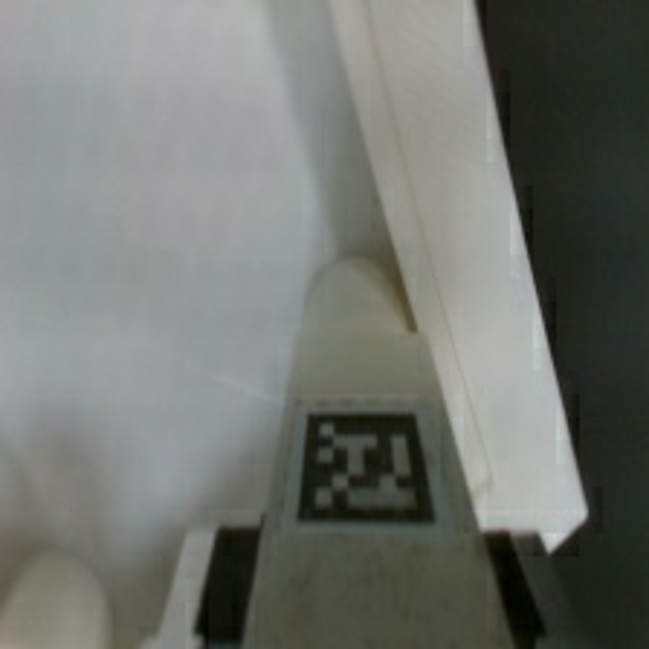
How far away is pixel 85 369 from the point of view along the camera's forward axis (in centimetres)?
13.7

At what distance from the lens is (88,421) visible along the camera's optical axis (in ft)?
0.46

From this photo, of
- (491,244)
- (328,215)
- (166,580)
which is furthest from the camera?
(166,580)

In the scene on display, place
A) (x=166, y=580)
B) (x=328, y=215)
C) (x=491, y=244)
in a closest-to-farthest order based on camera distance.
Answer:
(x=491, y=244) < (x=328, y=215) < (x=166, y=580)

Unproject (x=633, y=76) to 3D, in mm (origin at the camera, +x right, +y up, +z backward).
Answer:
(84, 38, -127)

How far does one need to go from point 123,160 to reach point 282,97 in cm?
4.5

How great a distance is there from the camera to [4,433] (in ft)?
0.46

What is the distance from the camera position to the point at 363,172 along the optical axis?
0.414ft

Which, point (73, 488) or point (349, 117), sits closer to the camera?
point (349, 117)

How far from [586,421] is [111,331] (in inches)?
5.85

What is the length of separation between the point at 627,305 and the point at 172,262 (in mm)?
136

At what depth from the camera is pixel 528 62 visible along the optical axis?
0.12 metres

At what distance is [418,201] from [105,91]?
3.28 inches

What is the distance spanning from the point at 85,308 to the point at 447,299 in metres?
0.10

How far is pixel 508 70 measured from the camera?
126 millimetres

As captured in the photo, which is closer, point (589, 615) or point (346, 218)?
point (346, 218)

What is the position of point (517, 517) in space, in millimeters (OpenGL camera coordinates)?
(50, -30, -123)

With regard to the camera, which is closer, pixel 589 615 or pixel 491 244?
pixel 491 244

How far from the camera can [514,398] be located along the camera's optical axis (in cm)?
11.5

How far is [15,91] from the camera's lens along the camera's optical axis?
0.397 ft

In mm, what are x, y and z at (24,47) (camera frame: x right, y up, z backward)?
(-79, 40, -119)

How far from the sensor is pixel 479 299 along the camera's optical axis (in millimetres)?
109

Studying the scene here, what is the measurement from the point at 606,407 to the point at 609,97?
5.5 cm
